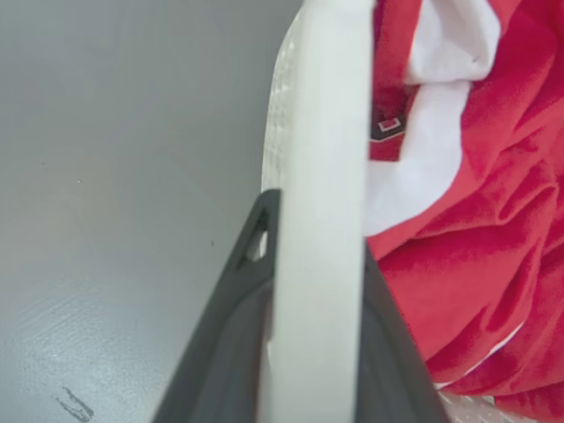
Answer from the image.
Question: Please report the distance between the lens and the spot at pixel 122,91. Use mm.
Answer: Approximately 187 mm.

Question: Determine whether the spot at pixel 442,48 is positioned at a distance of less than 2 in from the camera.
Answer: No.

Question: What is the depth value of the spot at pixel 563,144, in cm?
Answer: Approximately 17.9 cm.

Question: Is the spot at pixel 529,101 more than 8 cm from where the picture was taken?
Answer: Yes.

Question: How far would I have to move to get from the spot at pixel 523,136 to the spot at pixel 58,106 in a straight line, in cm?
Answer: Approximately 17.6 cm.

